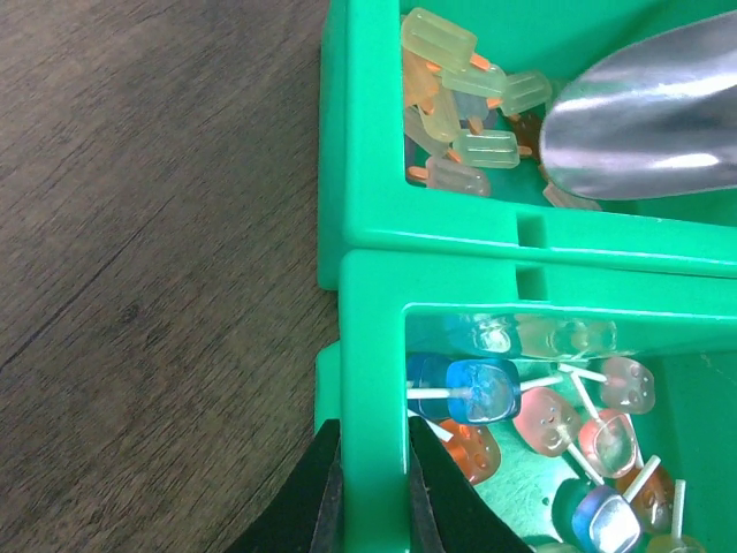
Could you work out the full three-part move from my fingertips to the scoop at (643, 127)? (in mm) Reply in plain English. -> Move the gripper 97 mm right, 54 mm up and 99 mm forward.
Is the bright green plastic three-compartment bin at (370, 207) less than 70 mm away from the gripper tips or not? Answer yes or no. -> Yes
